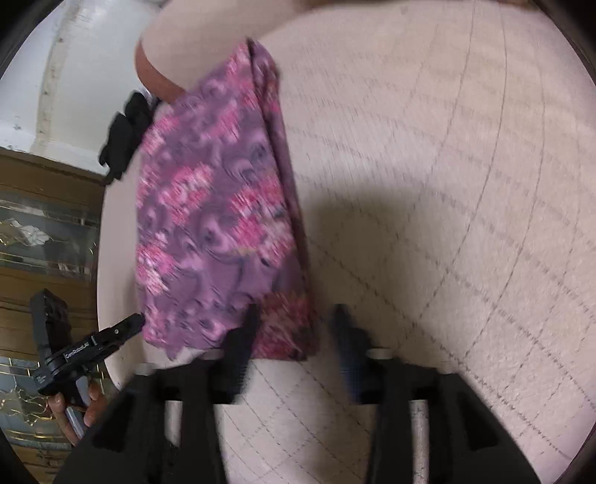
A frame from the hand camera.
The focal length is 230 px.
nearer to lens (pixel (278,75) / the quilted bed seen at (447,186)): the quilted bed seen at (447,186)
pixel (446,152) range from camera: 0.098 meters
larger camera distance pixel (421,223) or pixel (193,232): pixel (193,232)
sensor-to-pixel (188,164) distance: 0.209 meters
true distance pixel (278,75) to the quilted bed seen at (447,186): 0.201 meters
